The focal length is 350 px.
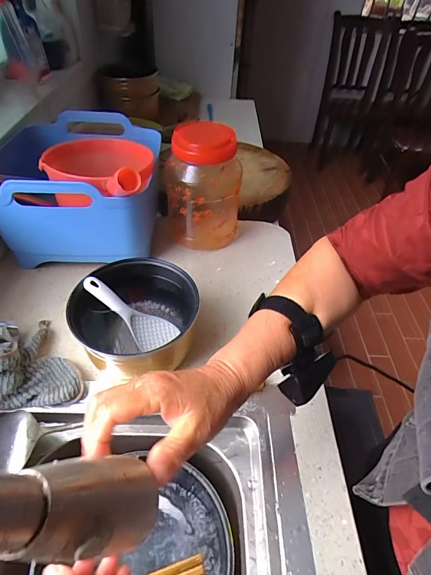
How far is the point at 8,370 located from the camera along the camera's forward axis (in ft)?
1.563

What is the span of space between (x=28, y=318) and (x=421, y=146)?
266.3 centimetres

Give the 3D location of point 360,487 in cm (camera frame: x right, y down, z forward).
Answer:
(16.8, 23.1, 40.2)

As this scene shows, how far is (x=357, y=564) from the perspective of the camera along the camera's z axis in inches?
15.02

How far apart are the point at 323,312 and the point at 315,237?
7.249 feet

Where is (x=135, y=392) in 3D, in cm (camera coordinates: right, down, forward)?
(-6.2, 8.1, 26.7)

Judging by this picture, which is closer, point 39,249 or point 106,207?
point 106,207

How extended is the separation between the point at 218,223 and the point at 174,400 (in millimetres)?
493

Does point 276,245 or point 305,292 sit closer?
point 305,292

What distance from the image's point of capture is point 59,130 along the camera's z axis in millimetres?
802

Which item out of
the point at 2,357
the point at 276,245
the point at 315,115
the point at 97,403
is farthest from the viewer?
the point at 315,115

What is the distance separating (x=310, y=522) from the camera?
1.338 feet

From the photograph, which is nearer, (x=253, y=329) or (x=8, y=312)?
(x=253, y=329)

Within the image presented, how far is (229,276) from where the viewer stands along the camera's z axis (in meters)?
0.697

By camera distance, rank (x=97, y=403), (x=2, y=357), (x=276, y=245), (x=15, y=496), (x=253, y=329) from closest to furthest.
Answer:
(x=15, y=496) → (x=97, y=403) → (x=253, y=329) → (x=2, y=357) → (x=276, y=245)

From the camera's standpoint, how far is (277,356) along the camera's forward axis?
0.333m

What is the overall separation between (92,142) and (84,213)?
213 mm

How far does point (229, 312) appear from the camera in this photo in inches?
24.94

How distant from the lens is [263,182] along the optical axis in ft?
3.069

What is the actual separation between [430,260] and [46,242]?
1.967 feet

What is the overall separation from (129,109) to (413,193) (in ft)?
4.051

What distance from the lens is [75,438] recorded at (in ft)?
1.589

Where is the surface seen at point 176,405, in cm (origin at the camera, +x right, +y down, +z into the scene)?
(-3.0, 9.1, 26.7)
